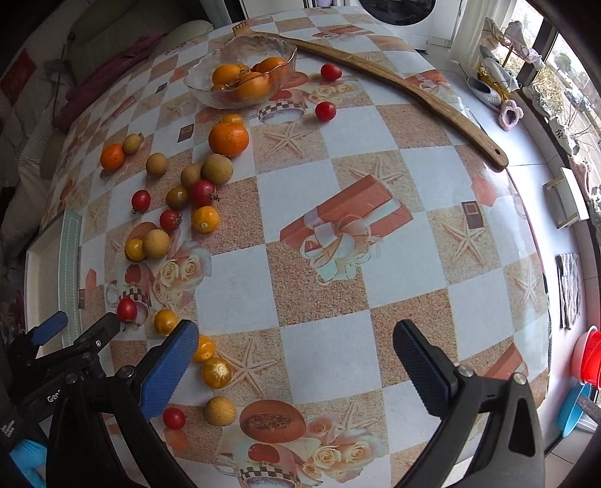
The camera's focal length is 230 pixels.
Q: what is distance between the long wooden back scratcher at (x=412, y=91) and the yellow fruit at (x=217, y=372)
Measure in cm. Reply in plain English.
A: approx 32.7 centimetres
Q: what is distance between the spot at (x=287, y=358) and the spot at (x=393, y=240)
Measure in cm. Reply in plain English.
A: approx 11.8 centimetres
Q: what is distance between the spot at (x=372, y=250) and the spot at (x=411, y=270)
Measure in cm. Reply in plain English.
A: approx 3.4 centimetres
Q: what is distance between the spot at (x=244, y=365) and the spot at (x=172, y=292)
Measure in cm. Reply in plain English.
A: approx 8.8 centimetres
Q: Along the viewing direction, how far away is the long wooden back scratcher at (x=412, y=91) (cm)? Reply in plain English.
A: Close to 18.3 centimetres.
